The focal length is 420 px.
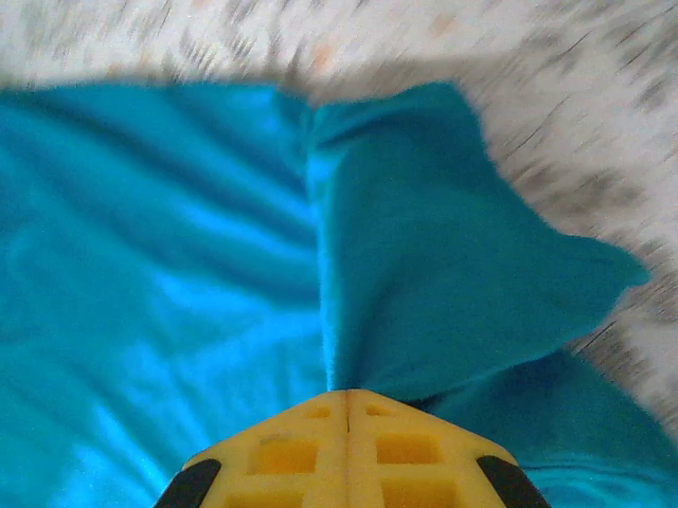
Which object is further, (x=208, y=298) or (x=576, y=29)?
(x=208, y=298)

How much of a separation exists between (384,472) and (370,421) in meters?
0.013

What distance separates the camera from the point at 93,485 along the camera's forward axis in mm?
330

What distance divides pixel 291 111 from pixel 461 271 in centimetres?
15.3

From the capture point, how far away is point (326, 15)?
0.270m

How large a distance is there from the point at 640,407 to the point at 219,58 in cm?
33.7

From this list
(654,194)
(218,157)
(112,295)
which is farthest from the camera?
(112,295)

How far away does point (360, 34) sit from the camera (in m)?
0.263

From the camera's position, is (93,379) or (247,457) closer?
(247,457)

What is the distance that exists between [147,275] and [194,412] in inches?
4.22

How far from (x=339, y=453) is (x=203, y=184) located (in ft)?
0.858

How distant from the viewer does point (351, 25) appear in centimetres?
26.5

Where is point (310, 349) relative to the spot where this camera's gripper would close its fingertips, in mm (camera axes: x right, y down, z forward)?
(-22, 28, 180)

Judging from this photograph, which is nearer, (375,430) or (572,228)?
(375,430)

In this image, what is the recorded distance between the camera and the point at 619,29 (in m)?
0.221

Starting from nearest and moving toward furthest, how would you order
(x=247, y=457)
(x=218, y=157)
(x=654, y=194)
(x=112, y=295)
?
(x=247, y=457)
(x=654, y=194)
(x=218, y=157)
(x=112, y=295)

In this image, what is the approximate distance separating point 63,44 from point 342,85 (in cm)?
24.9

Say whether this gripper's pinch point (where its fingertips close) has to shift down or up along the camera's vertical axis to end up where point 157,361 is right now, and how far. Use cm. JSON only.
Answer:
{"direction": "down", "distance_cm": 4.6}

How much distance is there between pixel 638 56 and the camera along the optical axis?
21.8 centimetres

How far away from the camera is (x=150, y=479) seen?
1.026 feet

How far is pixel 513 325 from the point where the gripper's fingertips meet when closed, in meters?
0.129

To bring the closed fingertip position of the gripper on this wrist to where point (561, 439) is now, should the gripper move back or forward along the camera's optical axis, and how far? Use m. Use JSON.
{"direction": "forward", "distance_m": 0.084}

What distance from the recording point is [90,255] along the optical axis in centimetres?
32.7

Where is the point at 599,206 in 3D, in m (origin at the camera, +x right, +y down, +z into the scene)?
(0.141, -0.026, 0.224)

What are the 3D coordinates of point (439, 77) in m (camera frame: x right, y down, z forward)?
(0.059, -0.107, 0.249)

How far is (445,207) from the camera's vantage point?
0.221 metres

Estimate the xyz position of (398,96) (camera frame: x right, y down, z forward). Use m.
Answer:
(0.034, -0.094, 0.247)
